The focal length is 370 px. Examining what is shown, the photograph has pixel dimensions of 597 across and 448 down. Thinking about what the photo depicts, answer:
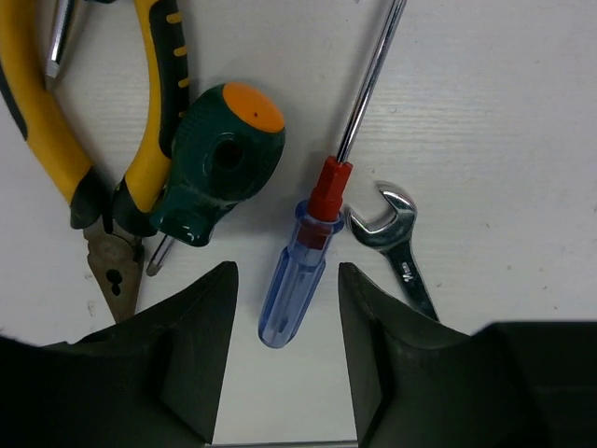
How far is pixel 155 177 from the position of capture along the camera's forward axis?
0.129m

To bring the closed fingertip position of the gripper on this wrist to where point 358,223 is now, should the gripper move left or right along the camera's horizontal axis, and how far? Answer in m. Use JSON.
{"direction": "right", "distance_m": 0.031}

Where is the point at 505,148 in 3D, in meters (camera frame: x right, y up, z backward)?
(0.082, 0.032, -0.145)

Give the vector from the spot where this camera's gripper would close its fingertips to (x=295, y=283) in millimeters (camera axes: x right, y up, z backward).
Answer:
(3, -8, -14)

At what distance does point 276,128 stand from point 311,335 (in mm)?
130

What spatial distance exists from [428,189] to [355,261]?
0.047m

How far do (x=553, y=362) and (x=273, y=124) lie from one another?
9.3cm

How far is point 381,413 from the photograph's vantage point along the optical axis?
0.071 meters

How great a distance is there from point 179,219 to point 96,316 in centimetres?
9.9

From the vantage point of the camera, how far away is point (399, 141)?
141mm

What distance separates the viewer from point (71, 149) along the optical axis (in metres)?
0.127

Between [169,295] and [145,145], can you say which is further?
[169,295]

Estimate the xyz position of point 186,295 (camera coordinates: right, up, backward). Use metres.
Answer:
(-0.033, -0.019, -0.104)

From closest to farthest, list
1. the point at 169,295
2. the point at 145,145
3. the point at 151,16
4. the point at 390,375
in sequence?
the point at 390,375, the point at 151,16, the point at 145,145, the point at 169,295

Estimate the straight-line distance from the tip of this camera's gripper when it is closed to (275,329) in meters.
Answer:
0.044

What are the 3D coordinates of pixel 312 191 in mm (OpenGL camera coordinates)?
(5, 15, -144)

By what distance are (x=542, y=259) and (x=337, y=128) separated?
0.416 feet

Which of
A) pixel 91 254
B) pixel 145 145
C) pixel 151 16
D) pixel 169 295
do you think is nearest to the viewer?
pixel 151 16

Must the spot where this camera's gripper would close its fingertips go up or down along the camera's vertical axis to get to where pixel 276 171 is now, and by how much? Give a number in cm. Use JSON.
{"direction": "up", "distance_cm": 4.0}

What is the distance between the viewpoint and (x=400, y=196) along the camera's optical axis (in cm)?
15.4

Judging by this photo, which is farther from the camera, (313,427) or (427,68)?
(313,427)

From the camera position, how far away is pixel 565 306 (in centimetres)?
20.0

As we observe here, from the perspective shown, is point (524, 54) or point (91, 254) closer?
point (524, 54)

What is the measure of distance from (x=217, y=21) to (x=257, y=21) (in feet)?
0.042

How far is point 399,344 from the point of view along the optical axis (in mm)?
63

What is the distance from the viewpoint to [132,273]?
159 millimetres

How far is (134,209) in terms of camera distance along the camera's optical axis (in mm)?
137
